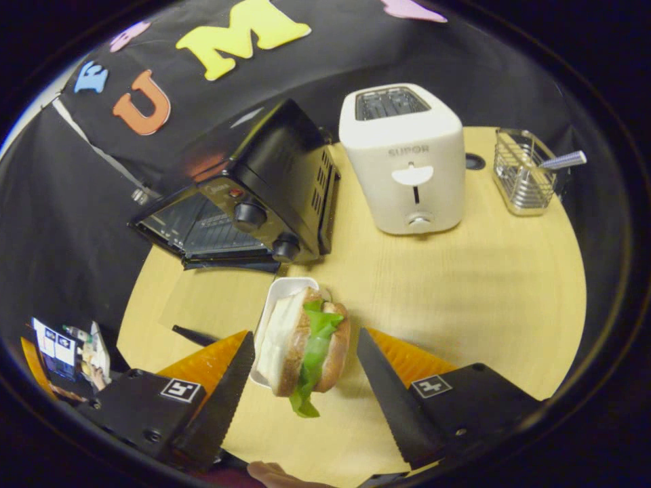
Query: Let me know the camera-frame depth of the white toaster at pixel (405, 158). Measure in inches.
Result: 7.3 inches
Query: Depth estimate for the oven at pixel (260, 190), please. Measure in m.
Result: 0.196 metres
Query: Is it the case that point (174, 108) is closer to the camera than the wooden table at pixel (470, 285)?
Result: no
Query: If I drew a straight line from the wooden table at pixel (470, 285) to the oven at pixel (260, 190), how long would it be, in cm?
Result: 27.8 centimetres
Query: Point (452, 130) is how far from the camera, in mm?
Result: 150 millimetres
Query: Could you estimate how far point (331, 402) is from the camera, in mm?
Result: 186 millimetres
